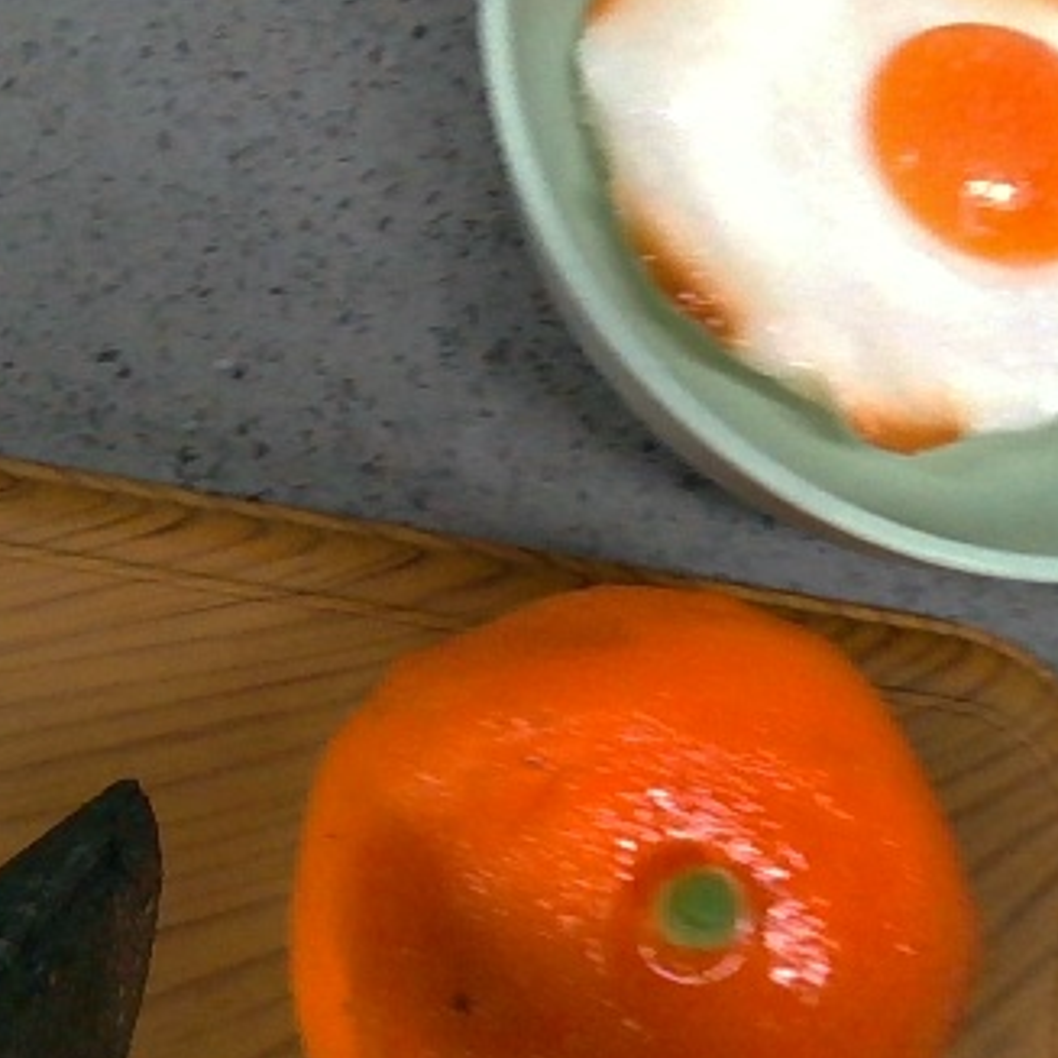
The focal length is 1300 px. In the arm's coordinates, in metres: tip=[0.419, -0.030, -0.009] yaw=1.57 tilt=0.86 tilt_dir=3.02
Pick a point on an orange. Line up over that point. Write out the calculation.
Orange: at (632, 923)
Going straight down, the gripper lands at: (662, 856)
Offset right in the picture: about -0.002 m
Offset up in the picture: about -0.006 m
Picture right, in the arm's axes = (cos(yaw), sin(yaw)) = (cos(1.57), sin(1.57)) = (0.001, 1.000)
Picture up, in the arm's axes = (-sin(yaw), cos(yaw)) = (-1.000, 0.001)
Move = offset right * picture right + offset up * picture up = -0.002 * (0.001, 1.000) + (-0.006) * (-1.000, 0.001) = (0.006, -0.002) m
Goal = tip + move = (0.419, -0.030) + (0.006, -0.002) = (0.425, -0.032) m
Distance to move = sqrt(0.006^2 + (-0.002)^2) = 0.006 m
Lined up before the move (within 0.02 m)? 0.006 < 0.02, so yes
